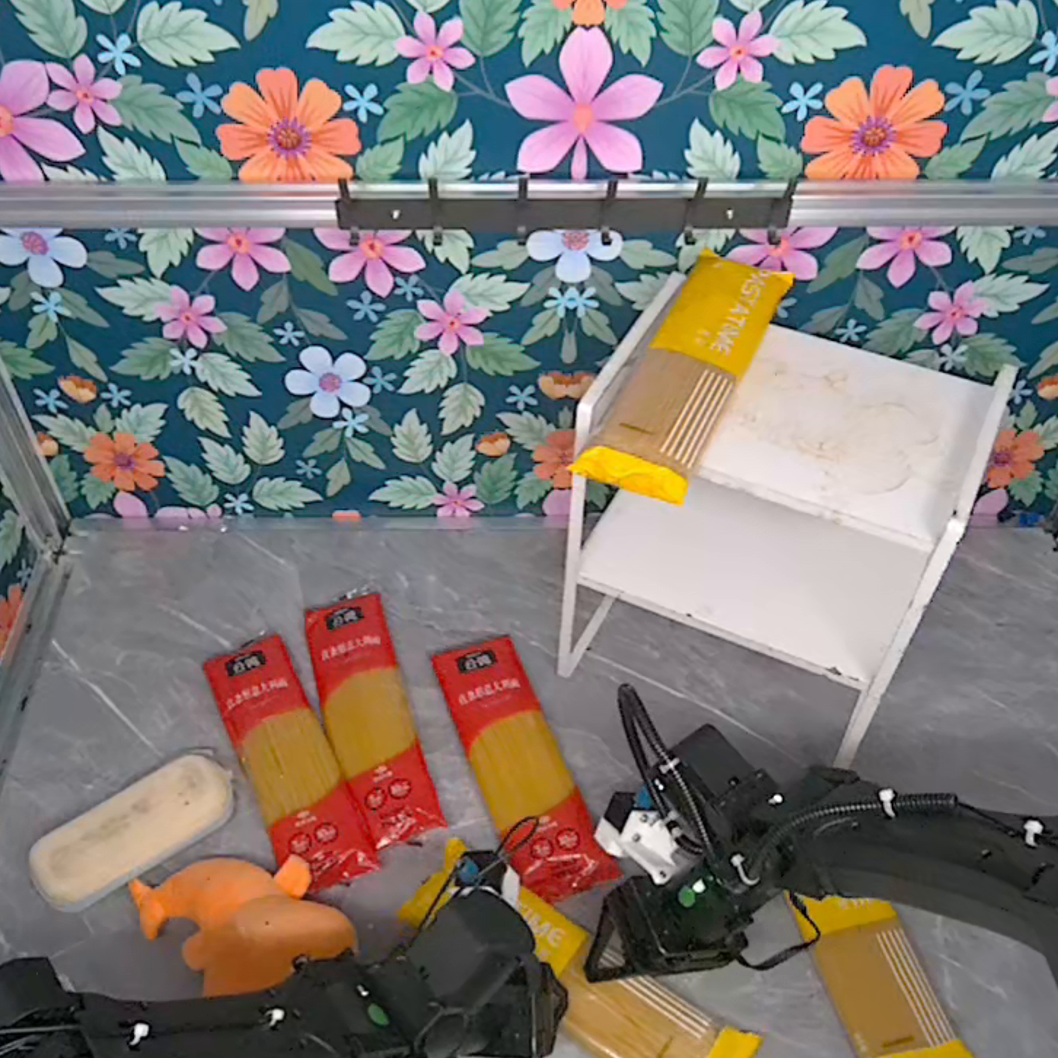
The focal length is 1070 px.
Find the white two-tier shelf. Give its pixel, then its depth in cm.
(832, 486), 80.0 cm
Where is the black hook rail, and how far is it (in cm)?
(612, 214), 94.2 cm
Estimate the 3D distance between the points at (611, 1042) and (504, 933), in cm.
22.8
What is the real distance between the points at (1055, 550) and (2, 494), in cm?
120.1
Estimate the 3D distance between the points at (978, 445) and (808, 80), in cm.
34.1
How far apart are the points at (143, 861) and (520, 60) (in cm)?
74.9
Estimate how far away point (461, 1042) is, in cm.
73.0
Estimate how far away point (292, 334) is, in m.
1.076
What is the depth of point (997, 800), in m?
1.010
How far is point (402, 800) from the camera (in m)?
0.979
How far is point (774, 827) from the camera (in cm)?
66.2
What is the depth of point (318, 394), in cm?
113.8
